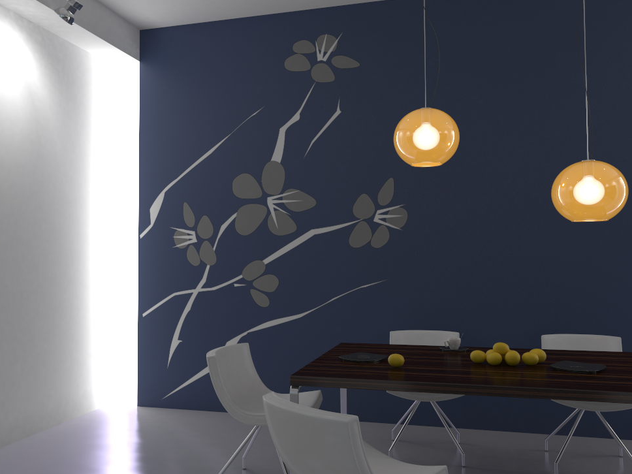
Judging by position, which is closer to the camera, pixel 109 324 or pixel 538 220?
pixel 538 220

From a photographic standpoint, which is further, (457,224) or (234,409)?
(457,224)

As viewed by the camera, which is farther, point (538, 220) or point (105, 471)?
point (538, 220)

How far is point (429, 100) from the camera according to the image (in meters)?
4.71

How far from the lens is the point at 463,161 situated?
4.63 meters

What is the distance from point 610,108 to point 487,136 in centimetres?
91

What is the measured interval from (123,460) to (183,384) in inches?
52.4

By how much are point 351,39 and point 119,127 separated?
2.40 metres

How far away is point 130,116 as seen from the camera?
5.77m

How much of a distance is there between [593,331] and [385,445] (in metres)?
1.78

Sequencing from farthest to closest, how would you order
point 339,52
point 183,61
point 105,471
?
point 183,61
point 339,52
point 105,471

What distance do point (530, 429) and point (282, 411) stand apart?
302 centimetres

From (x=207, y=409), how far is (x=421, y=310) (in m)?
2.08

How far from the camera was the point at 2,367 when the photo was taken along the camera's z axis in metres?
4.17

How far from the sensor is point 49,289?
4.65 meters

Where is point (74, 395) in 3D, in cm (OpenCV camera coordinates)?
(-205, 135, 492)

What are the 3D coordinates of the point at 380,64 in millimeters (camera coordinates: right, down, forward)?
(537, -1442, 4831)

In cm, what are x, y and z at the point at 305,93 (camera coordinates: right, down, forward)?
(-9, -124, 499)

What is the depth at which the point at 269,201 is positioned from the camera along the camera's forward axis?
5040 mm

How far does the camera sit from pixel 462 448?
409 cm

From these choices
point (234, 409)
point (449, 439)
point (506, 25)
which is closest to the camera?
point (234, 409)

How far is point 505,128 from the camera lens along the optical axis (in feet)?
14.9

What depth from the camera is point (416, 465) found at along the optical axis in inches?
93.9
